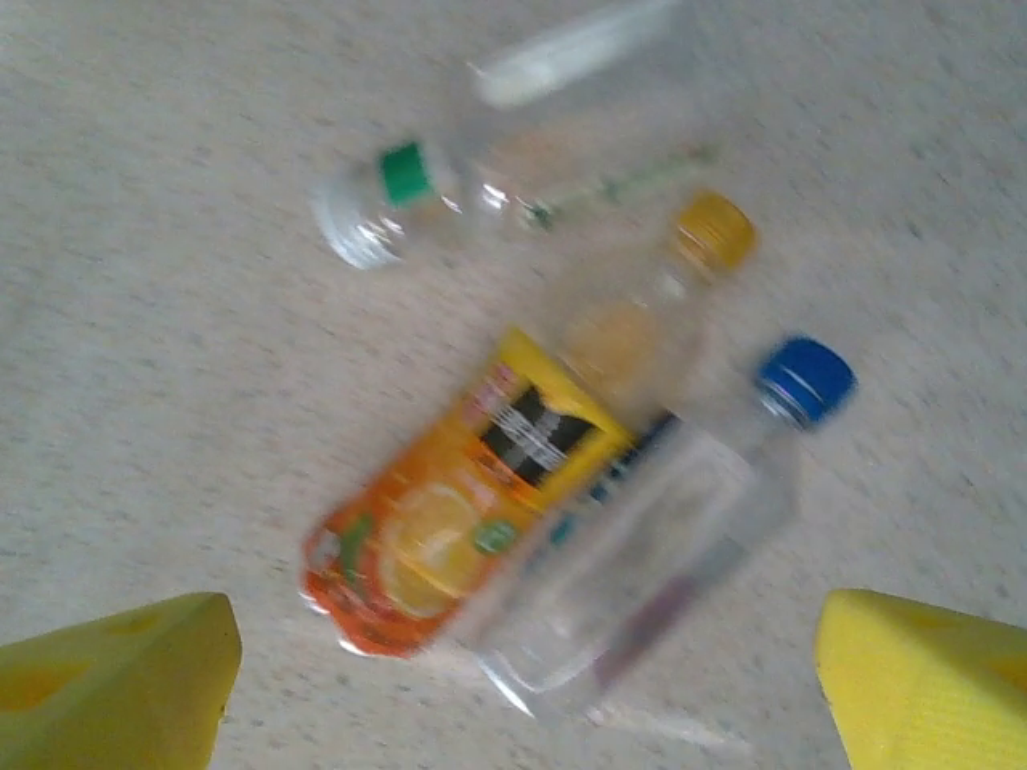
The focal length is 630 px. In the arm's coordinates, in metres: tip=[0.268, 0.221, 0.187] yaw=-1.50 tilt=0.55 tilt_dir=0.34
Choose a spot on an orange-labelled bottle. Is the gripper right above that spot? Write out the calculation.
Orange-labelled bottle: pixel (458, 507)
Going straight down, the gripper lands at: (582, 514)
Gap right in the picture ≈ -0.042 m
Gap up in the picture ≈ 0.003 m
Picture right, in the arm's axes = (cos(yaw), sin(yaw)) = (cos(-1.50), sin(-1.50)) = (0.071, -0.997)
Picture up, in the arm's axes = (-sin(yaw), cos(yaw)) = (0.997, 0.071)
Move = gap right * picture right + gap up * picture up = -0.042 * (0.071, -0.997) + 0.003 * (0.997, 0.071) = (0.000, 0.042) m
New position = tip + move = (0.268, 0.221) + (0.000, 0.042) = (0.268, 0.263) m
Length of the move = sqrt(0.000^2 + 0.042^2) = 0.042 m
Lined up (within 0.02 m)? 0.042 >= 0.02, so no
